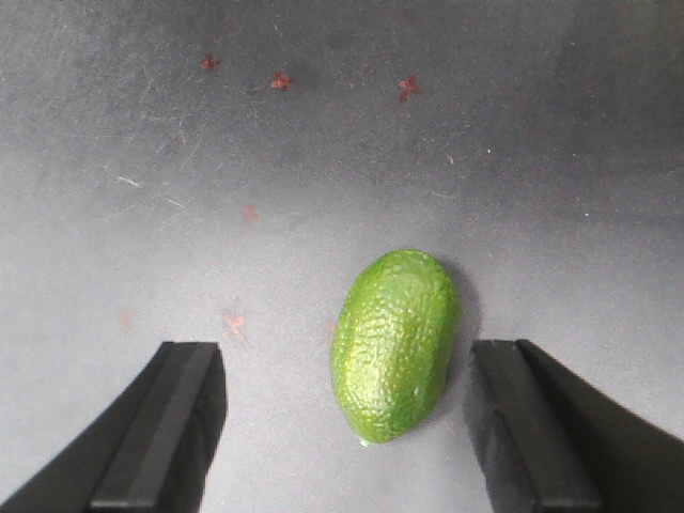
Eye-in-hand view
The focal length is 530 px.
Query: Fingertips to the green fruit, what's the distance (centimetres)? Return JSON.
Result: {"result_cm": 9.4}
